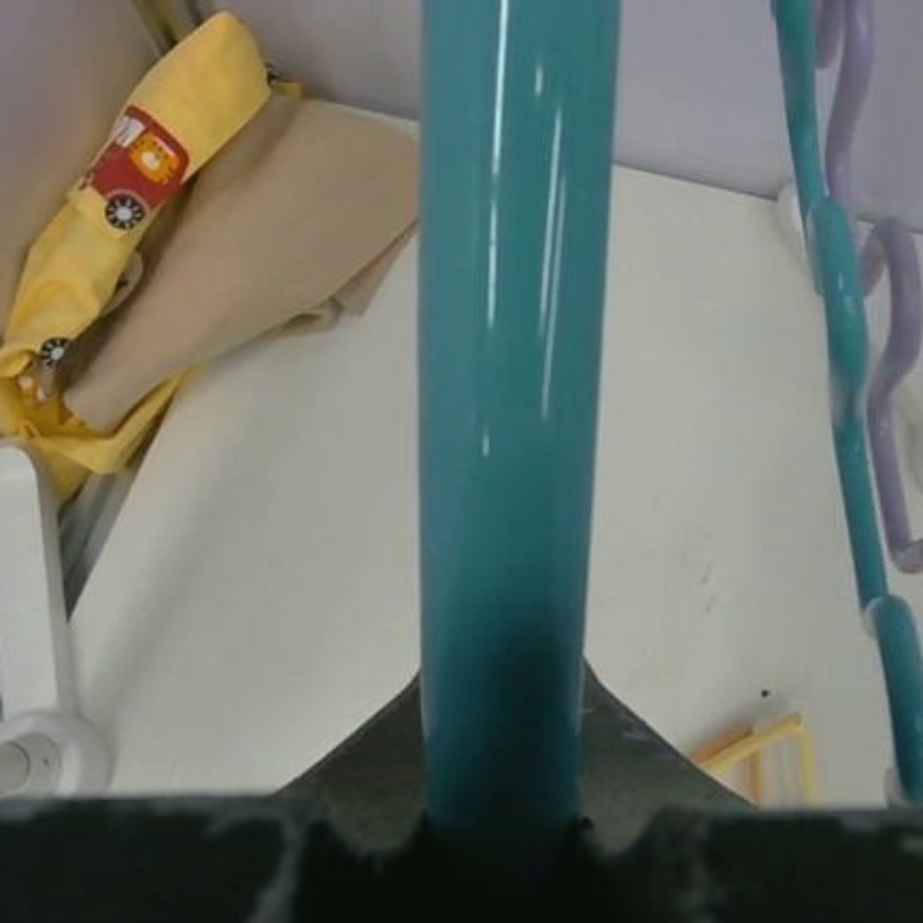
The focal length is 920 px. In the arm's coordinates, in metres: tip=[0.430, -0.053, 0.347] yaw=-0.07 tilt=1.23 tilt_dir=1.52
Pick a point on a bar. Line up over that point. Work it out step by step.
Bar: pixel (522, 54)
Going straight down, the gripper lands at: (508, 628)
Error right in the picture ≈ 0.009 m
Error up in the picture ≈ 0.013 m
Picture right, in the arm's axes = (cos(yaw), sin(yaw)) = (cos(-0.07), sin(-0.07)) = (0.998, -0.070)
Picture up, in the arm's axes = (-sin(yaw), cos(yaw)) = (0.070, 0.998)
Move = error right × picture right + error up × picture up = 0.009 × (0.998, -0.070) + 0.013 × (0.070, 0.998) = (0.010, 0.012) m
Target = tip + move = (0.430, -0.053) + (0.010, 0.012) = (0.440, -0.041) m
Distance to move = √(0.010² + 0.012²) = 0.016 m
Lined up before the move (within 0.02 m)? 0.016 < 0.02, so yes
